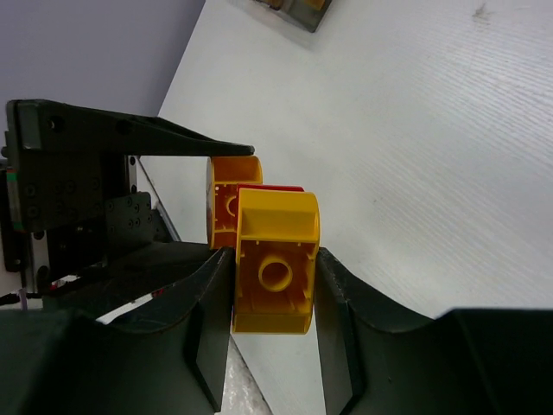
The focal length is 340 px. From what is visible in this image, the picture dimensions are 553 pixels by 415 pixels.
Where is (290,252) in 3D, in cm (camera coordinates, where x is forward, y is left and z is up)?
(13.2, -0.7, -1.8)

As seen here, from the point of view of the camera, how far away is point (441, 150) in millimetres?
288

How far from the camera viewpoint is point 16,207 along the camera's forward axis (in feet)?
0.509

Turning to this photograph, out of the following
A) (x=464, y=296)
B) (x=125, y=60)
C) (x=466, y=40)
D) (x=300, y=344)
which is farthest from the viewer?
(x=125, y=60)

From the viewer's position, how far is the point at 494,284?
249 millimetres

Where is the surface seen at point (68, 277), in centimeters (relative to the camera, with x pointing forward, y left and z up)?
(19.6, 11.9, -4.1)

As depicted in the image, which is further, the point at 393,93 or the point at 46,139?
the point at 393,93

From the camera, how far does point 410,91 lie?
313 millimetres

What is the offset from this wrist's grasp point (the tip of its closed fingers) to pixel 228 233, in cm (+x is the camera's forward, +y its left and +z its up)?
(6.4, 2.8, 0.4)

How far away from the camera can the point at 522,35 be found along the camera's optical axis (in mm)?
255

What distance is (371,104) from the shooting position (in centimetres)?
34.1

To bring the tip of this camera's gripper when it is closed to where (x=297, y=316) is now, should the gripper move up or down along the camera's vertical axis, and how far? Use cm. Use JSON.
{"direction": "down", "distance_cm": 2.3}

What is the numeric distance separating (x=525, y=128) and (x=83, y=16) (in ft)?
2.101

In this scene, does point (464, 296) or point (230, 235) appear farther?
point (464, 296)

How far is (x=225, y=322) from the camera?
0.119m

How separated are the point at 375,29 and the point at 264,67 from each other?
0.167 meters

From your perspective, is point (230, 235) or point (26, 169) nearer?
point (26, 169)

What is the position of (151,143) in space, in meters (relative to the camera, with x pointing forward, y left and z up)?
(0.189, 0.068, 0.035)

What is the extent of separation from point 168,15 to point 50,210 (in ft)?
1.888

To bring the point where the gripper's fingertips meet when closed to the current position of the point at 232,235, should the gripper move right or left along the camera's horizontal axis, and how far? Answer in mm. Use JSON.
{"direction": "left", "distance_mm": 25}

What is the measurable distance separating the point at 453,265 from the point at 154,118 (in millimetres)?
252

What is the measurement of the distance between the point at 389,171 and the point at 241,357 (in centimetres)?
29.3

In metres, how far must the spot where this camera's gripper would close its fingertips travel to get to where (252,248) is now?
0.021

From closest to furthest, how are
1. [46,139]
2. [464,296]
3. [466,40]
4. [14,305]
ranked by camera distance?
[46,139]
[14,305]
[464,296]
[466,40]

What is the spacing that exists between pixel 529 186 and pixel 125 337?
285 mm

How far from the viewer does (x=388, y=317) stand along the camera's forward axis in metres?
0.072

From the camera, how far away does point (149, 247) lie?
0.240 meters
